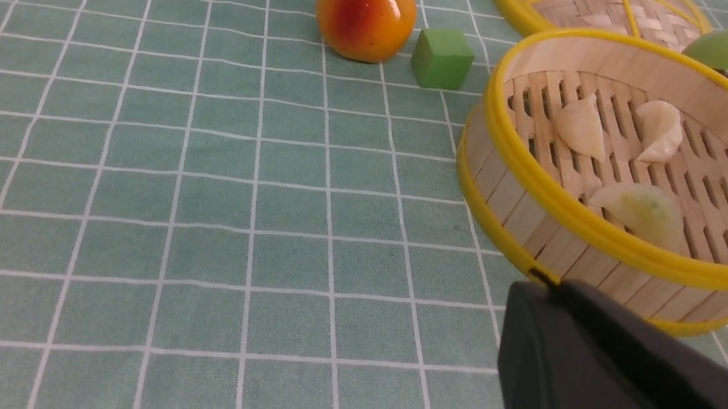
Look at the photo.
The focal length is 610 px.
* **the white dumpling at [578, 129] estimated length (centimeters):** 4.0
